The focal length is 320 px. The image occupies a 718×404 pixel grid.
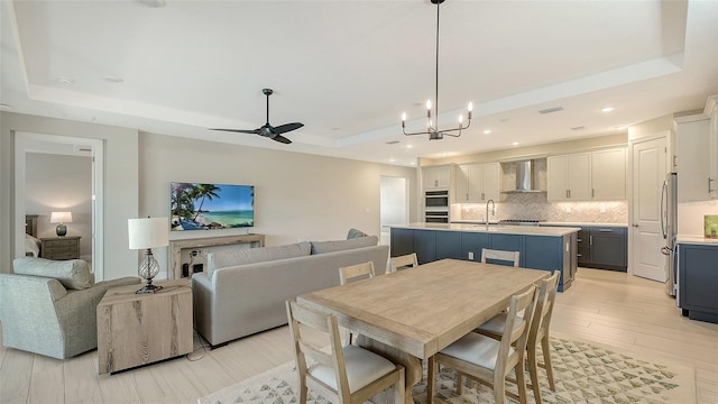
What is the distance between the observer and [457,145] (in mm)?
6883

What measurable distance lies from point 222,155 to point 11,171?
284cm

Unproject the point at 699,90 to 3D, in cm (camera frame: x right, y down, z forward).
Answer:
(389, -128, 362)

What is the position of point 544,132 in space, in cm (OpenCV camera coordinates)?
(335, -124, 570)

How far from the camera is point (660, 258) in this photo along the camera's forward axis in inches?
189

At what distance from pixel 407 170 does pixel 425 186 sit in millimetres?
1771

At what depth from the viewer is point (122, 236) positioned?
16.0 feet

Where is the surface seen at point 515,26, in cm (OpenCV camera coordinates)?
(126, -141, 254)

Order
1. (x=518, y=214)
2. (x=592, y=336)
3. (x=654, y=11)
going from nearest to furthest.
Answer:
(x=654, y=11) → (x=592, y=336) → (x=518, y=214)

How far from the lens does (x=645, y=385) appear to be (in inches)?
87.4

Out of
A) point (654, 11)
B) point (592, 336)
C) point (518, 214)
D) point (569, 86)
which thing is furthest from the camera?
point (518, 214)

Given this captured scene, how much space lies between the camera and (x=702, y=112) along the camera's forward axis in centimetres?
427

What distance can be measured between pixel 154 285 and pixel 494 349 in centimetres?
279

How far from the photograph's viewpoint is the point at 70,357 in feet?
8.66

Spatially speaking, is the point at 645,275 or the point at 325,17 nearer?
the point at 325,17

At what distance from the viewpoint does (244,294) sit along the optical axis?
2.94 meters

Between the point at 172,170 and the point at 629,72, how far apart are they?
6.62 metres

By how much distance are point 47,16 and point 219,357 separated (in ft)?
9.80

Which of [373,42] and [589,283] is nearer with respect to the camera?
[373,42]

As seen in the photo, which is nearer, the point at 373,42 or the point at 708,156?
the point at 373,42

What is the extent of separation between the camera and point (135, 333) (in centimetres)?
247

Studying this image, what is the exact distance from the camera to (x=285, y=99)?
4.27 metres

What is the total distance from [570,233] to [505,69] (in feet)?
9.60
